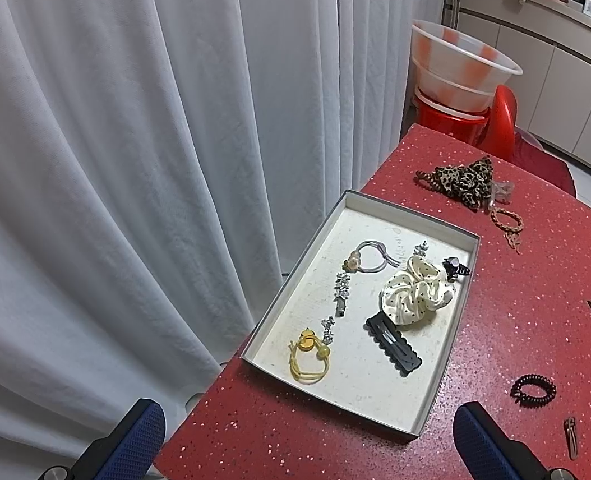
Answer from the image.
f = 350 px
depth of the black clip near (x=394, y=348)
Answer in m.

It's roughly 0.363 meters from the lens.

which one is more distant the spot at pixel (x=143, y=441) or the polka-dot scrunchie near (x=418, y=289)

That's the polka-dot scrunchie near (x=418, y=289).

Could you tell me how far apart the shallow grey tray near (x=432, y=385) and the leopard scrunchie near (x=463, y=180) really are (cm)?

My estimate is 33.4 centimeters.

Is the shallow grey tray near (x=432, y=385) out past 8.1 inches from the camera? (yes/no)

Yes.

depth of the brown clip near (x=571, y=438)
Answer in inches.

10.4 inches from the camera.

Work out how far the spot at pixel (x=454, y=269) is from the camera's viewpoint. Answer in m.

I'd estimate 0.406 meters.

